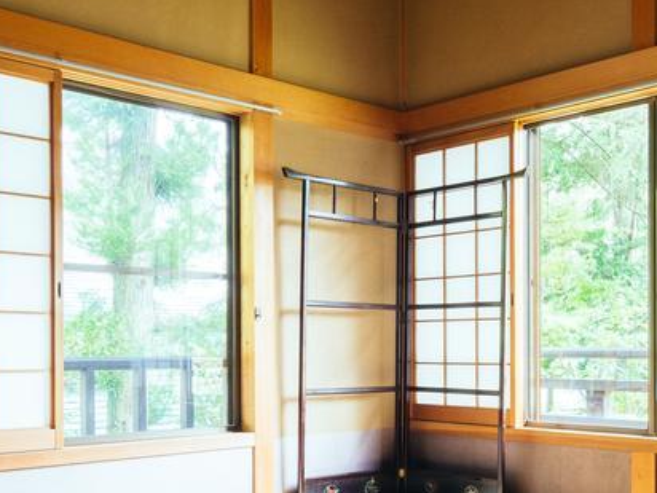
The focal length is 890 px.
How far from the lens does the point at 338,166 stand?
17.8 ft

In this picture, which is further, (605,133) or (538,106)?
(605,133)

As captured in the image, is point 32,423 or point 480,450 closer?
point 32,423

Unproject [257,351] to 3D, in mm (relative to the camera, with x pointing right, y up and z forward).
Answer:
(-377, -579, 4848)

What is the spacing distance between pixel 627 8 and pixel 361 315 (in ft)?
7.37

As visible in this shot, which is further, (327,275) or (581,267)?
(581,267)

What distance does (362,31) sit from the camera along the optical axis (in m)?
5.70

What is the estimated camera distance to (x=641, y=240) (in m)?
6.13

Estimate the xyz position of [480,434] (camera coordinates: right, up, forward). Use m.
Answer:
(0.90, -1.11, 5.11)

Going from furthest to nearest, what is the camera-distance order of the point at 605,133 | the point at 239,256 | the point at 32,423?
1. the point at 605,133
2. the point at 239,256
3. the point at 32,423

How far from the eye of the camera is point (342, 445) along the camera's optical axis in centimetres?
521

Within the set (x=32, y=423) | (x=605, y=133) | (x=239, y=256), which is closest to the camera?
(x=32, y=423)

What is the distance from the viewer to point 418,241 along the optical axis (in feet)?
18.7

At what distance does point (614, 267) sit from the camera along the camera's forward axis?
624 cm

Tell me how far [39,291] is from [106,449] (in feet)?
2.60

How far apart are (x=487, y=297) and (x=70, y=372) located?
2.36 metres

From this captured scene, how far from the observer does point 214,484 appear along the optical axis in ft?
15.1

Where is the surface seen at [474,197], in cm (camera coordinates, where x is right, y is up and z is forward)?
(88, 28, 536)

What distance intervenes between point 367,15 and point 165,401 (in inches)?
106

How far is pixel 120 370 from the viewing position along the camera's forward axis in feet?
14.7

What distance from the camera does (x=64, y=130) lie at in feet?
14.6

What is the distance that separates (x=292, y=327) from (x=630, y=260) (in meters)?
2.62

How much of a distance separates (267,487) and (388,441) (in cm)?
98
